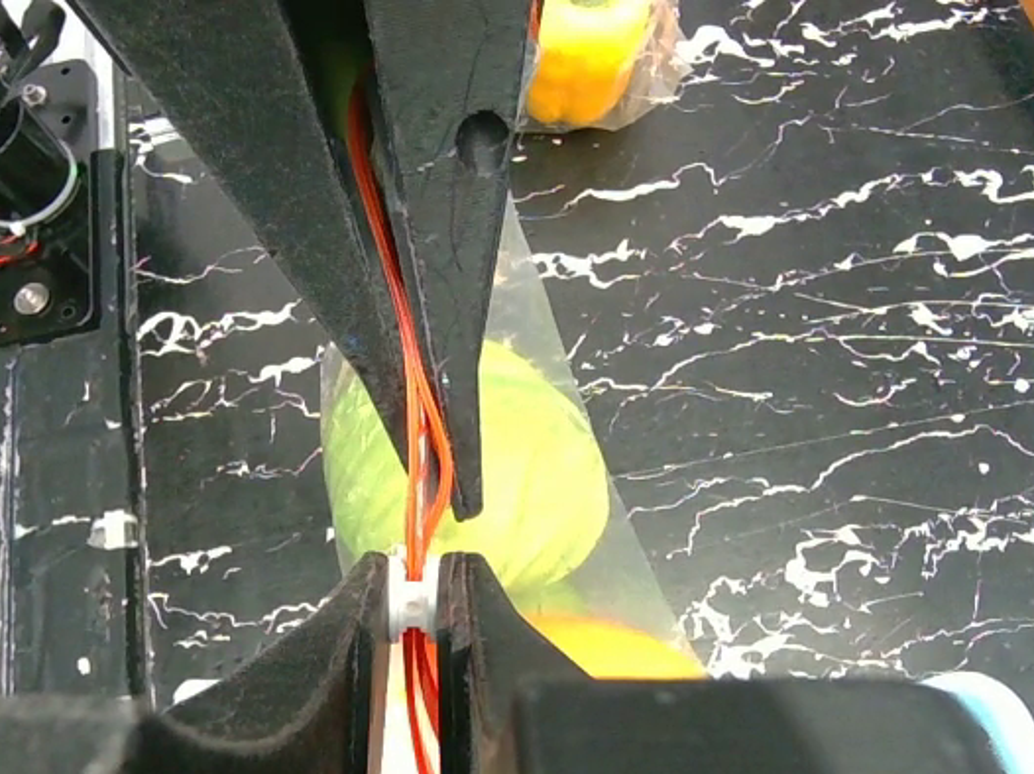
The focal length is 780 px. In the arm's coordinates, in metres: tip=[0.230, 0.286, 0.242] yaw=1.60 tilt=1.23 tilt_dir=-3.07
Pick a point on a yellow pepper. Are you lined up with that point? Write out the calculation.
Yellow pepper: pixel (590, 40)
Going straight down, the gripper lands at: (421, 565)
Error right in the picture ~ 0.060 m
Error up in the picture ~ 0.290 m
Picture right, in the arm's axes = (cos(yaw), sin(yaw)) = (cos(1.60), sin(1.60)) = (-0.029, 1.000)
Picture up, in the arm's axes = (-sin(yaw), cos(yaw)) = (-1.000, -0.029)
Move = error right * picture right + error up * picture up = 0.060 * (-0.029, 1.000) + 0.290 * (-1.000, -0.029) = (-0.292, 0.052) m
New position = tip + move = (0.230, 0.286) + (-0.292, 0.052) = (-0.062, 0.338) m
Length of the move = sqrt((-0.292)**2 + 0.052**2) = 0.297 m
Lined up (within 0.02 m)? 0.297 >= 0.02, so no
